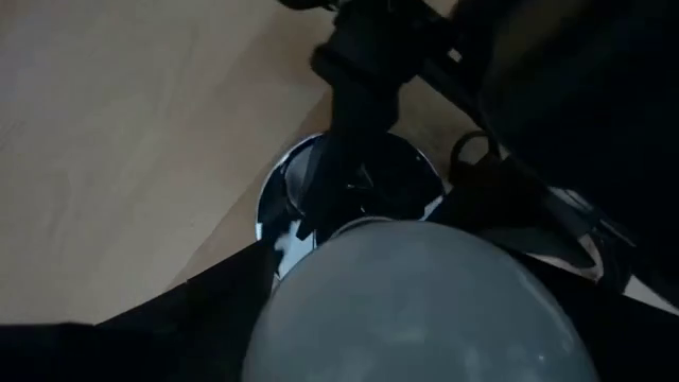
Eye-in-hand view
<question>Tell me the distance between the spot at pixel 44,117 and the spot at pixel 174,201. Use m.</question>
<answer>That's roughly 0.072 metres.</answer>
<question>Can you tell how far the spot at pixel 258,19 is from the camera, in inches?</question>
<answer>It's roughly 6.7 inches from the lens.</answer>
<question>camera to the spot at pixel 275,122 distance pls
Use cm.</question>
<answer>It's about 17.9 centimetres away.</answer>
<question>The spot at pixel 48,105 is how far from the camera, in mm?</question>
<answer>Estimated at 165 millimetres.</answer>
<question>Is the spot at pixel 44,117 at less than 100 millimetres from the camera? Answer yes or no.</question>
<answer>No.</answer>
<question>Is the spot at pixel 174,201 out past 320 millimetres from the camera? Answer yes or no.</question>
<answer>No.</answer>
